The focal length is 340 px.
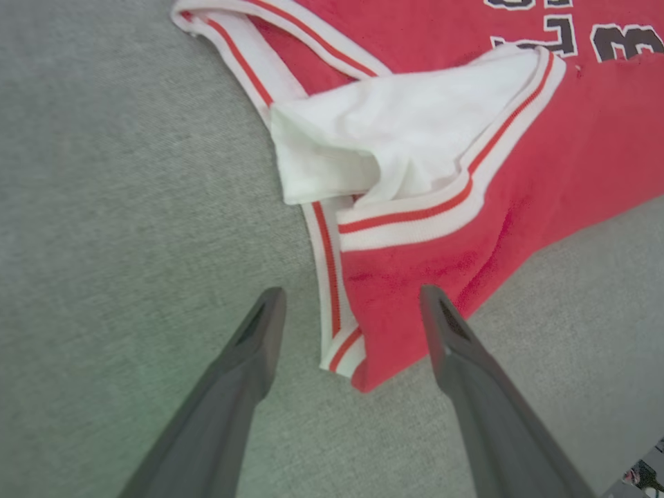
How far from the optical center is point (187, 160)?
6.11 inches

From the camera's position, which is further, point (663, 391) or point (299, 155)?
point (663, 391)

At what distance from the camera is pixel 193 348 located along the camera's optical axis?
14.6 centimetres

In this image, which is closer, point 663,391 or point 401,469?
point 401,469

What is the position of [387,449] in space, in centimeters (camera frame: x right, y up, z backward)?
(2.6, -9.4, -15.8)

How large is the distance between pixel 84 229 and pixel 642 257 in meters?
0.309

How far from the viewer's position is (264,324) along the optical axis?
3.51 inches

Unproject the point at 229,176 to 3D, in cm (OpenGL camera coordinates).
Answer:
(-4.6, 3.3, -15.7)

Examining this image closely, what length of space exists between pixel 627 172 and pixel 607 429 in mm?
160

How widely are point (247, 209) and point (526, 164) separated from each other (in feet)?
0.483

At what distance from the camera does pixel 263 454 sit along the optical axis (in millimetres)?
148

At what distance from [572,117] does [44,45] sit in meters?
0.275

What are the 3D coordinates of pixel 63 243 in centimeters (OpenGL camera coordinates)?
(-10.9, 0.2, -14.3)

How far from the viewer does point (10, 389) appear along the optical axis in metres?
0.134

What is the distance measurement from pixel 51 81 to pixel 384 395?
20.6 cm

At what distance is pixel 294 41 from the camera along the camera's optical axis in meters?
0.164

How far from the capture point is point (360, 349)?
0.516 ft

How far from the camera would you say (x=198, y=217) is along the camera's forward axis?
0.501 ft

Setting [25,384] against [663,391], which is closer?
[25,384]

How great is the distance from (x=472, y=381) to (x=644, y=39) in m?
0.318

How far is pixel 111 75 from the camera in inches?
6.13
